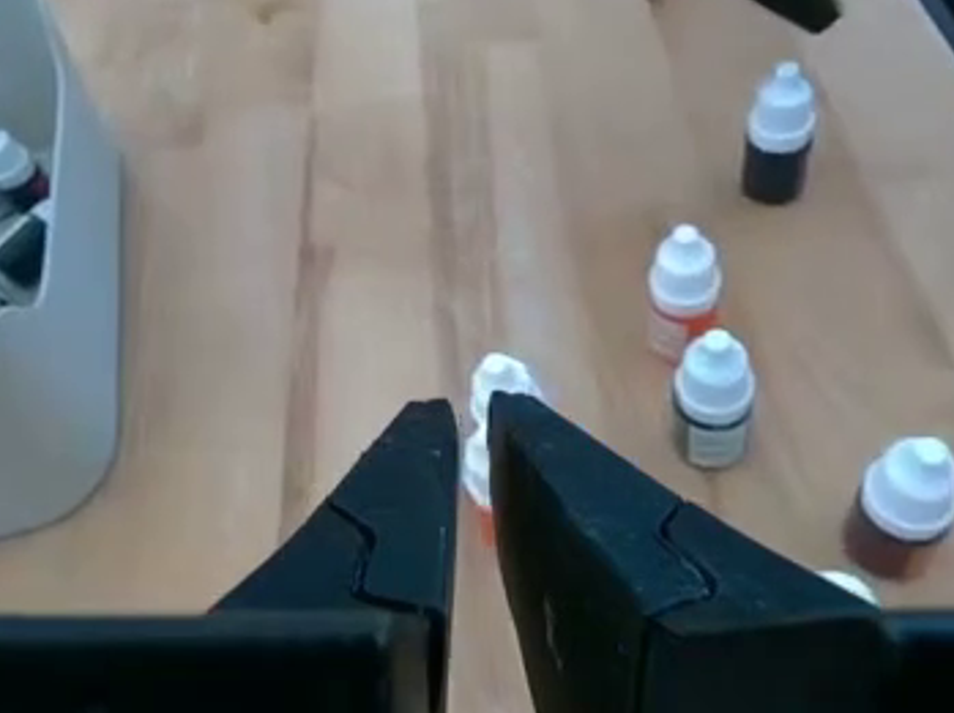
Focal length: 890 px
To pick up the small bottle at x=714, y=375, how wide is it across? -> 1.8 centimetres wide.
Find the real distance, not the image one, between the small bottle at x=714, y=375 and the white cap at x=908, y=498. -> Around 4.6 centimetres.
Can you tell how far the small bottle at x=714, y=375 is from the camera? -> Estimated at 20.7 centimetres.
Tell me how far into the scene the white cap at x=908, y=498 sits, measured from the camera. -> 18.2 centimetres.
